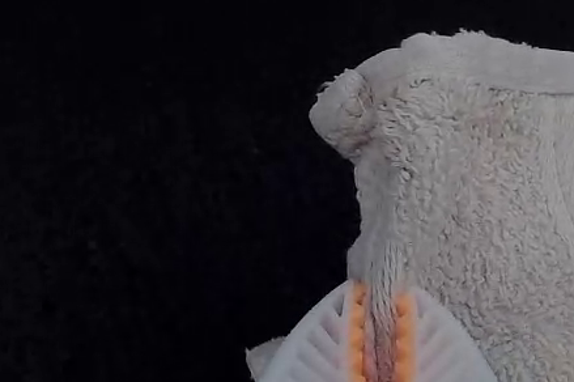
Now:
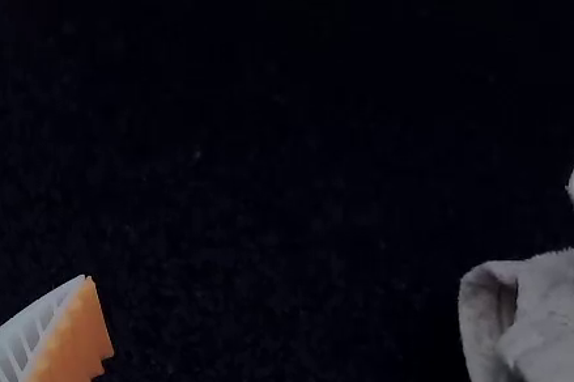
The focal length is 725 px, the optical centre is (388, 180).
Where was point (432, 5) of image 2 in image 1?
[155, 54]
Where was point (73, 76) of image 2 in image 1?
out of view
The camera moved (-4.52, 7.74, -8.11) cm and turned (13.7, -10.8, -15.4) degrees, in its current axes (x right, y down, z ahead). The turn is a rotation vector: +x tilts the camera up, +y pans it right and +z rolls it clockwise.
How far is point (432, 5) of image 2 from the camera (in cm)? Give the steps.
In image 1: (155, 54)
Lens distortion: too large to triangulate
Depth ≈ 31.1 cm
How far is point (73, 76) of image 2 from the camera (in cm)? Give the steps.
In image 1: out of view, so can't triangulate
Depth ≈ 24.1 cm
